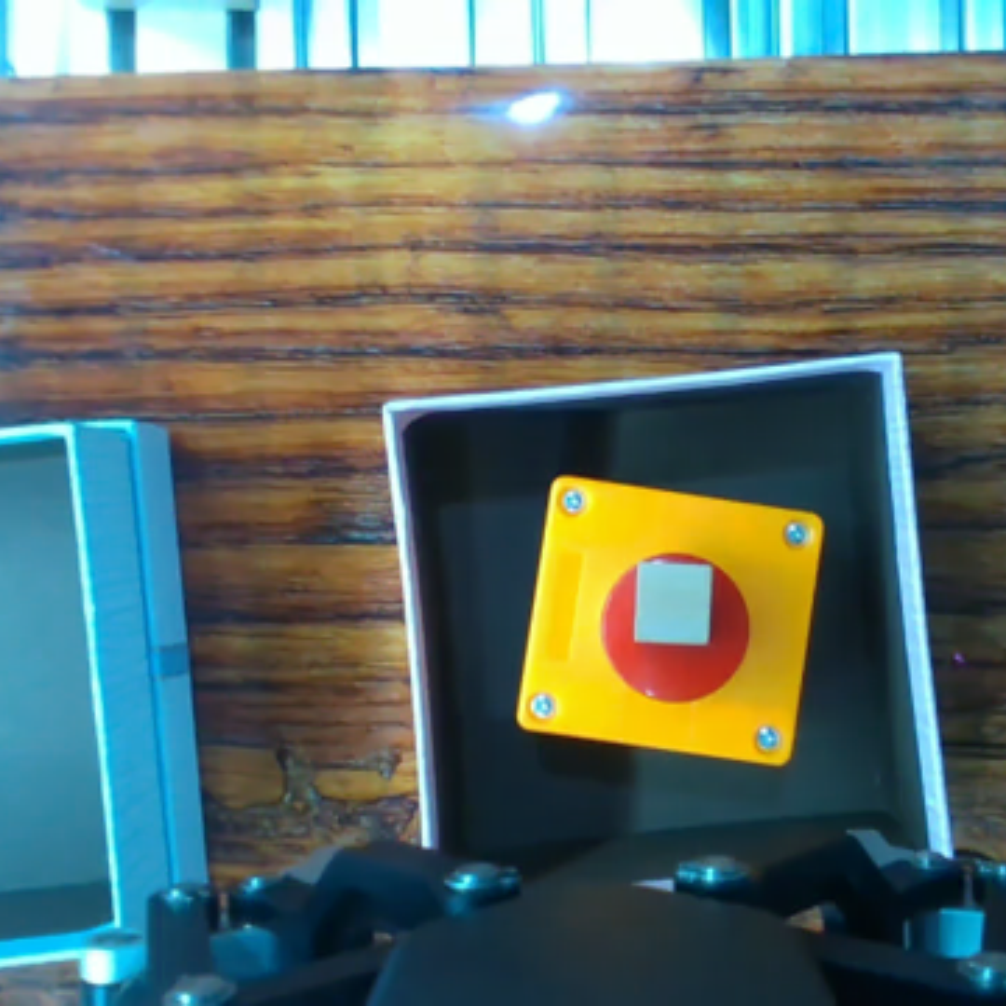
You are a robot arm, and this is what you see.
Question: The orange block: how wide in mm? Roughly is fine.
Answer: 77 millimetres.

Question: Find the depth of the orange block. In mm, please. Roughly is fine.
Answer: 336 millimetres.

